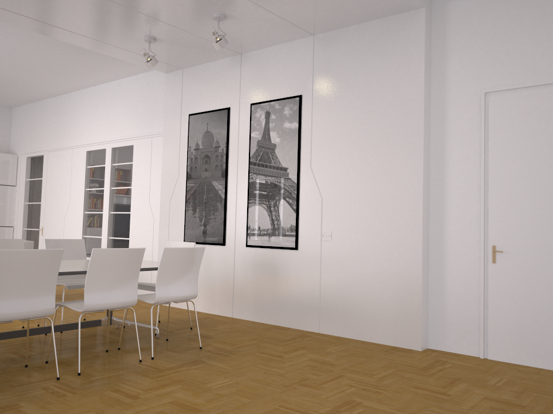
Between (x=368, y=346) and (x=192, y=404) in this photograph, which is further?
(x=368, y=346)

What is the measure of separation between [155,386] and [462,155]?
133 inches

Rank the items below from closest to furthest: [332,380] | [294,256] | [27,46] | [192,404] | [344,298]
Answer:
1. [192,404]
2. [332,380]
3. [344,298]
4. [294,256]
5. [27,46]

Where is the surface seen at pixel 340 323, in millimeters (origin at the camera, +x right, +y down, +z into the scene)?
(675, 1223, 5489)

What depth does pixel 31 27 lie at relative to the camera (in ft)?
19.4

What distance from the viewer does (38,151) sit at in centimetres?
1009

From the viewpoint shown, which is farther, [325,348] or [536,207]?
[325,348]

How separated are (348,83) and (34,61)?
16.2 feet

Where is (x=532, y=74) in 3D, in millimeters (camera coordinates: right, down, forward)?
(2262, -1169, 4578)

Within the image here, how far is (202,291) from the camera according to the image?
681 centimetres

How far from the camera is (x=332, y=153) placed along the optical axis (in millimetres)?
5661

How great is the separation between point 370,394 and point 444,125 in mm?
2741

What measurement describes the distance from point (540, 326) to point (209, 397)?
9.40 ft

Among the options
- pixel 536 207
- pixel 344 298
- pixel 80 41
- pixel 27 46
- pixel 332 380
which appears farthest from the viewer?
pixel 27 46

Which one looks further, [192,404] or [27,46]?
[27,46]

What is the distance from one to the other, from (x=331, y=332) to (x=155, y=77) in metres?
4.76

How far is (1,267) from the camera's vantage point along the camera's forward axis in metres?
3.36

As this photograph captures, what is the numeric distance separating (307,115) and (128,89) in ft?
12.4

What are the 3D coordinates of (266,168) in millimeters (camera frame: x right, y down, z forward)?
(-116, -467, 6211)

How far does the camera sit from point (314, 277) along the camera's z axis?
5.72 metres

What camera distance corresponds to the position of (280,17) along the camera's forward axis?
543cm

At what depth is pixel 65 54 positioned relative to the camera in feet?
24.1

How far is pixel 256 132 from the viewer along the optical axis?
20.8 feet
